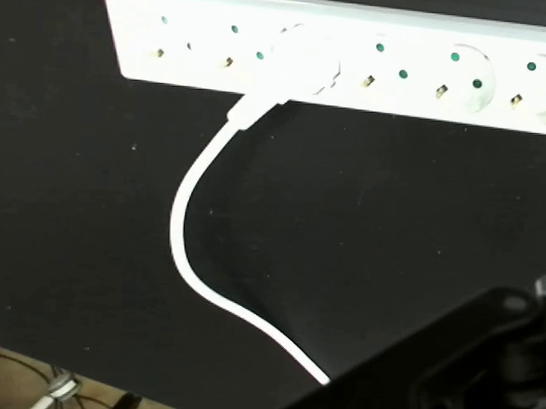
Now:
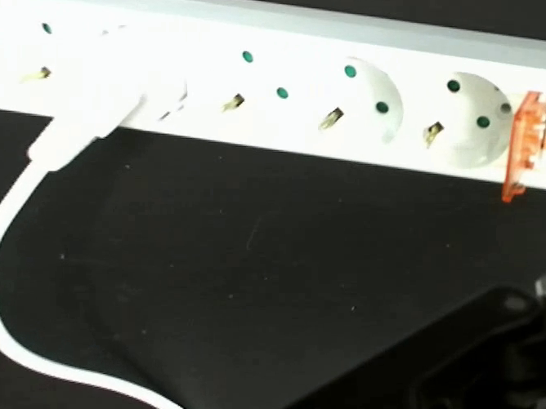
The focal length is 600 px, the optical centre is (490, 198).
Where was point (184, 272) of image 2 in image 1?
[306, 223]
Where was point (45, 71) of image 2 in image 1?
[229, 60]
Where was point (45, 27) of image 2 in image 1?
[234, 28]
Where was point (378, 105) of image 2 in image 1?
[474, 82]
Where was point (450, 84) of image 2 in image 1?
[529, 65]
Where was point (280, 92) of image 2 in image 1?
[402, 73]
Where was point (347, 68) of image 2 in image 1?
[453, 54]
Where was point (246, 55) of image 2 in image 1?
[379, 46]
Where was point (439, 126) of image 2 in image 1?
[519, 97]
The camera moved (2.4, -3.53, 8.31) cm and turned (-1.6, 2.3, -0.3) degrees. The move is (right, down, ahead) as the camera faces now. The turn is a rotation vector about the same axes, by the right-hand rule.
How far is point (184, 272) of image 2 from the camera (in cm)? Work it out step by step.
In image 1: (306, 223)
Lens distortion: small
Corrected for the turn = (306, 223) rotated by (1.6, -2.3, 0.3) degrees = (279, 205)
Parallax in x = 279 - 184 = 95 px
Pixels from centre = 279 - 490 = -211 px
Depth = (focal length * move right - pixels from centre * move ahead) / parallax = (600 * 2.4 - (-211) * 8.31) / 95 = (1440 - (-1753.41)) / 95 = 3193.41 / 95 = 33.6 cm
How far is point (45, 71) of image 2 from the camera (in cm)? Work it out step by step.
In image 1: (229, 60)
Lens distortion: small
Corrected for the turn = (229, 60) rotated by (1.6, -2.3, 0.3) degrees = (199, 38)
Parallax in x = 199 - 45 = 154 px
Pixels from centre = 199 - 490 = -291 px
Depth = (focal length * move right - pixels from centre * move ahead) / parallax = (600 * 2.4 - (-291) * 8.31) / 154 = (1440 - (-2418.21)) / 154 = 3858.21 / 154 = 25.1 cm
